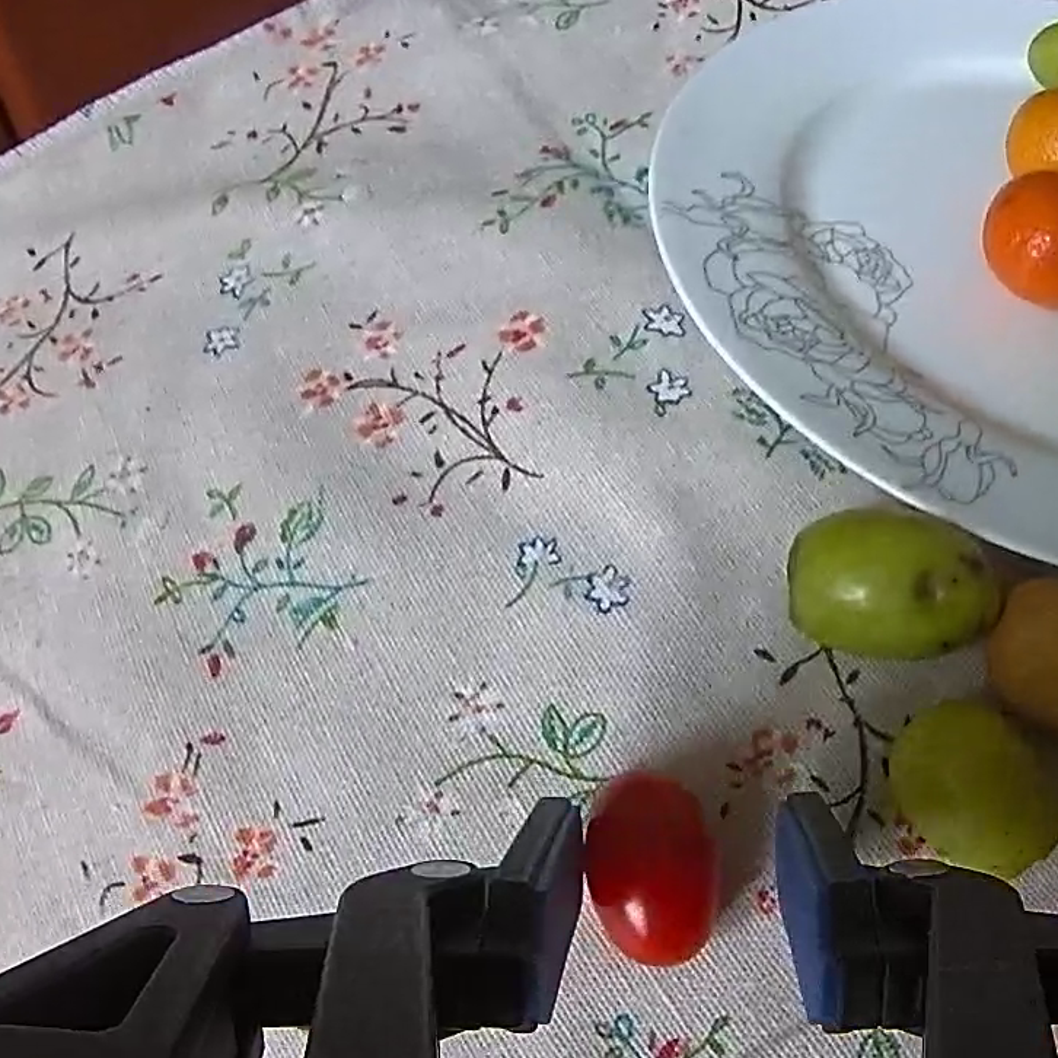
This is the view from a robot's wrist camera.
Moving the red cherry tomato seen at x=653, y=866 over to the white plate seen at x=831, y=162 requires a horizontal shift in the frame to the right.
If the green fruit seen at x=880, y=583 were picked up and set down at the red cherry tomato seen at x=653, y=866, it would have traveled across the image to the left.
the depth move for the red cherry tomato seen at x=653, y=866 to reach the white plate seen at x=831, y=162, relative to the camera, is farther
In image terms, the vertical direction the white plate seen at x=831, y=162 must move to reach the green fruit seen at x=880, y=583 is down.
